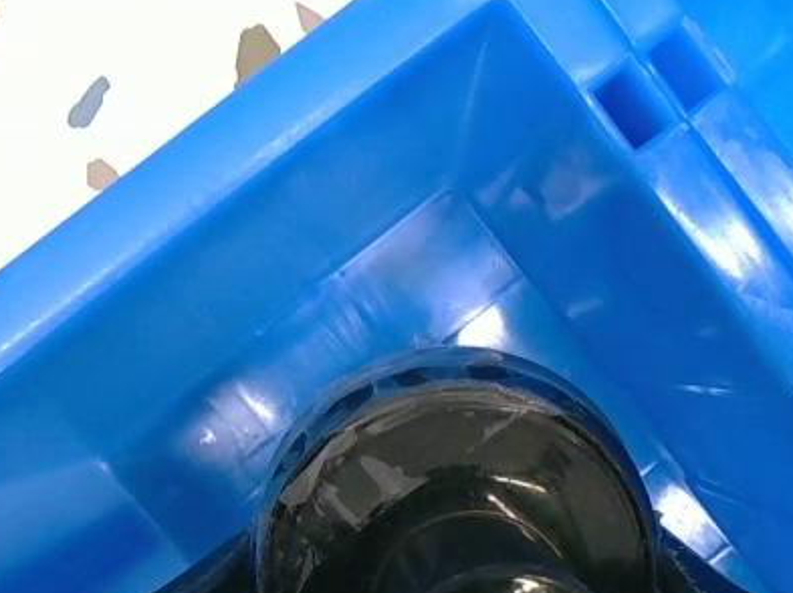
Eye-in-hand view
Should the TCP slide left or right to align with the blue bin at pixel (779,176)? Right
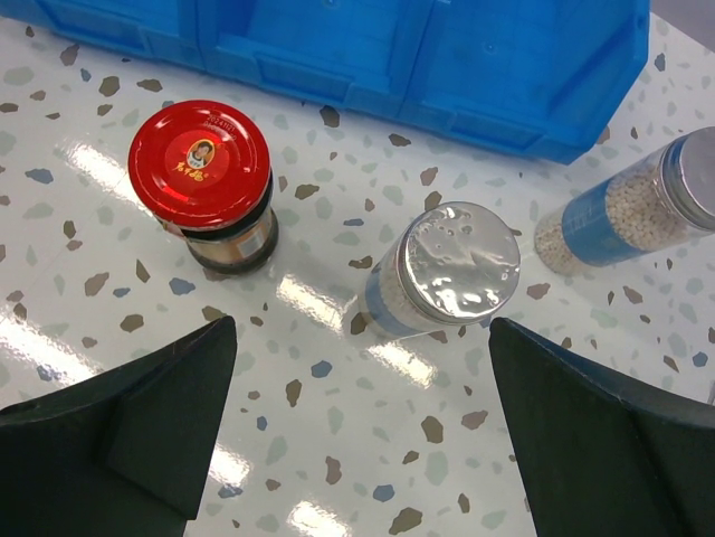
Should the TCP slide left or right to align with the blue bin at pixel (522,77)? Right
